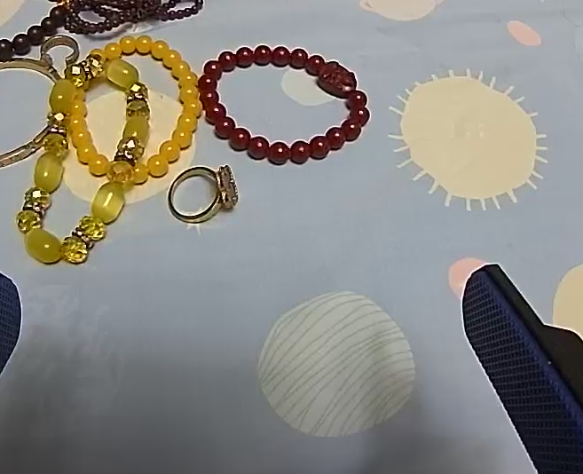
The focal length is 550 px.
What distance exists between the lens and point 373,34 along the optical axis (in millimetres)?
235

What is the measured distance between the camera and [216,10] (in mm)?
231

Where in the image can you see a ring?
(177, 207)

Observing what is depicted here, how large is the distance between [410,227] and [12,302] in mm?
135

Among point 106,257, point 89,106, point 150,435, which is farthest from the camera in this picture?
point 89,106

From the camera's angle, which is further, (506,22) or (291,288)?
(506,22)

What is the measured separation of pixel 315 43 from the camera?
0.750 feet

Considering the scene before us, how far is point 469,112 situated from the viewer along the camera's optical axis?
8.71 inches

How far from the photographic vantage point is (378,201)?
0.198m

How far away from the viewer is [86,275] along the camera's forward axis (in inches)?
6.80

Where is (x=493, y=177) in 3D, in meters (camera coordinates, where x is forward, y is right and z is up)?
(0.208, 0.080, 0.021)

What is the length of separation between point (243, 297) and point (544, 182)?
0.424 ft

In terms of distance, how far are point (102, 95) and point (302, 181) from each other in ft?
0.286

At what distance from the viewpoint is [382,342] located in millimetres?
175

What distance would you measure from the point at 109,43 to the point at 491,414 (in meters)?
0.204

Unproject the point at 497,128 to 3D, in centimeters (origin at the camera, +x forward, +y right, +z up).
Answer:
(21.9, 8.8, 4.3)

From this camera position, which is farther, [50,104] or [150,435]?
[50,104]

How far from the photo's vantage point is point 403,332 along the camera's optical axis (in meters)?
0.177
